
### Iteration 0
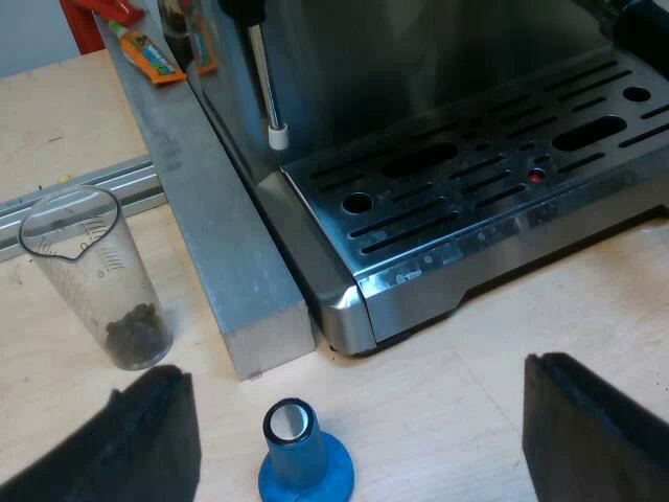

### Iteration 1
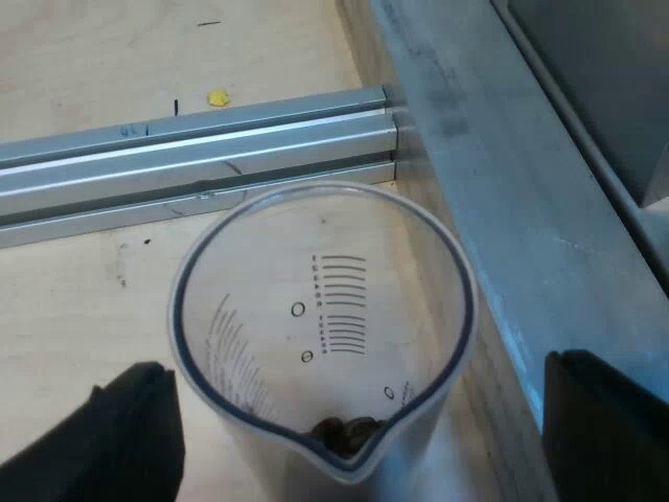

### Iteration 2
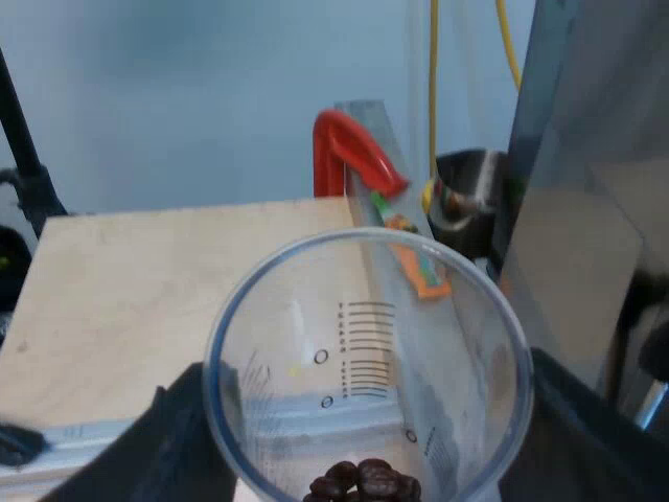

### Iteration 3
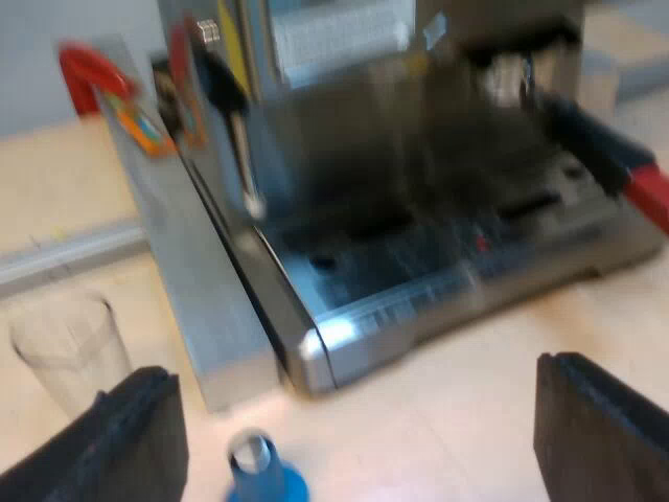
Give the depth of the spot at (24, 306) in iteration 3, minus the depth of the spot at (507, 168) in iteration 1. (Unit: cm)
30.6 centimetres
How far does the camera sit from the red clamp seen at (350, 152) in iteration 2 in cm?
56.1 centimetres
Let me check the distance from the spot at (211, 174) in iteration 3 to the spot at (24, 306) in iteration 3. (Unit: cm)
19.1 centimetres
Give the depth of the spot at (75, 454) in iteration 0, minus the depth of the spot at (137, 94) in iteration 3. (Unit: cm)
-58.1 centimetres
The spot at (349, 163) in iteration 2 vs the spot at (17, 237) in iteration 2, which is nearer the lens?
the spot at (349, 163) in iteration 2
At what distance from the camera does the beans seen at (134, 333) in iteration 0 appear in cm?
37.4 centimetres
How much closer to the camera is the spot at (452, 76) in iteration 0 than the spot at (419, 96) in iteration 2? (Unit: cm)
61.3 centimetres
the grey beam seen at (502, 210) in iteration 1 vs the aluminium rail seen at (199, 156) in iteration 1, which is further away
the aluminium rail
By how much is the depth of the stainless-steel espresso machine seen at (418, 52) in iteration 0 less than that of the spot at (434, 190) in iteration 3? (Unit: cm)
8.4 centimetres
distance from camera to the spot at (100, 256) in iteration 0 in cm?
32.1 centimetres
